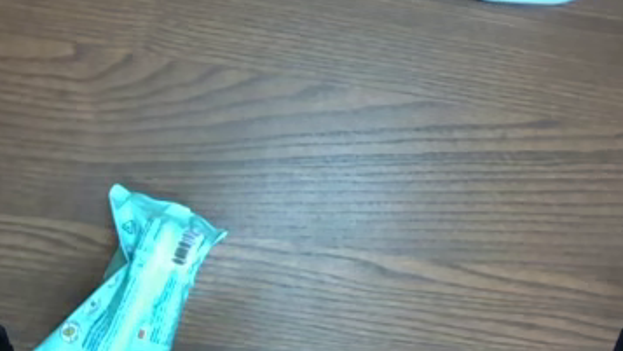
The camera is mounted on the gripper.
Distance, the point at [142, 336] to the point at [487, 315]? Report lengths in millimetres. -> roughly 243 millimetres
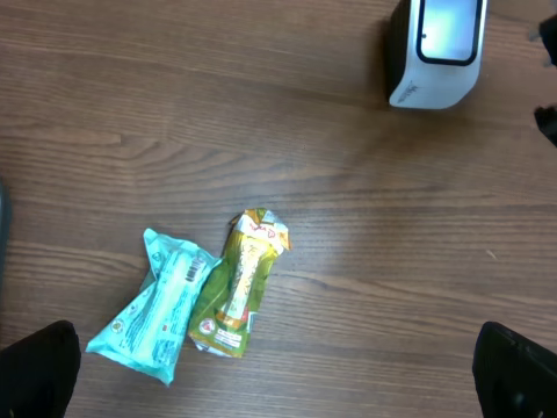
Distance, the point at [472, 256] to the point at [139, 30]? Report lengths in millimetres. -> roughly 465 millimetres
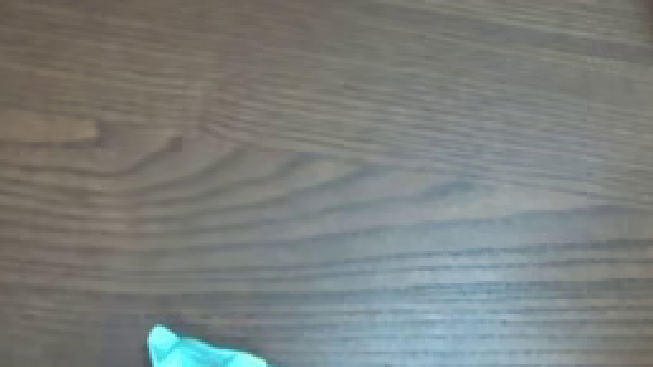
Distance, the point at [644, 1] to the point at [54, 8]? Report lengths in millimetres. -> roughly 313 millimetres
